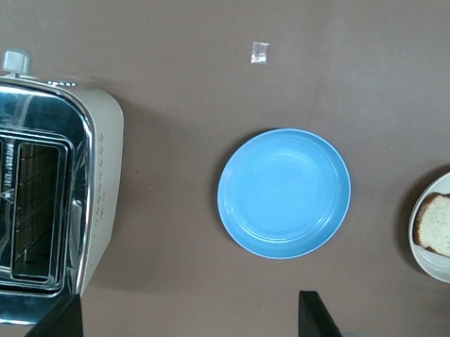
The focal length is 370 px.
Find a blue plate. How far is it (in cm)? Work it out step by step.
Location: (285, 186)
Opposite edges: (217, 193), (350, 193)
Apparent size = 350 - 217 = 133 px
Actual size ≈ 19.7 cm
Depth = focal length × actual size / apparent size = 370 × 19.7 / 133 = 54.8 cm
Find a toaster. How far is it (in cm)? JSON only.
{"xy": [54, 132], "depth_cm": 33.3}
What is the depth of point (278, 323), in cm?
60.1
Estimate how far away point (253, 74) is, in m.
0.519
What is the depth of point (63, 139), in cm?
33.6
